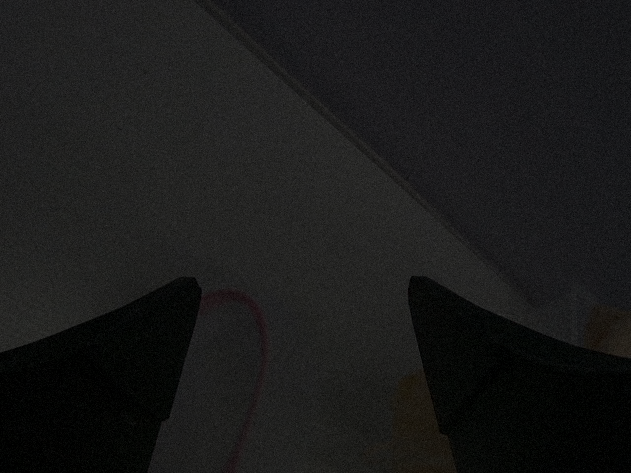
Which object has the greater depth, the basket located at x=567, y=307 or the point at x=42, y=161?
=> Probably the basket located at x=567, y=307.
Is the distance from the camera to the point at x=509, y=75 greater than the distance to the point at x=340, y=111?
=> nope
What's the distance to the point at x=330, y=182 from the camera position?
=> I'd say 20 in.
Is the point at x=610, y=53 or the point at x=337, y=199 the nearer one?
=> The point at x=610, y=53 is the nearer one.
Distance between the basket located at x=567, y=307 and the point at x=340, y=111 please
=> That's roughly 22 in.
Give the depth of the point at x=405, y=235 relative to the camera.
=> Approximately 23 in.
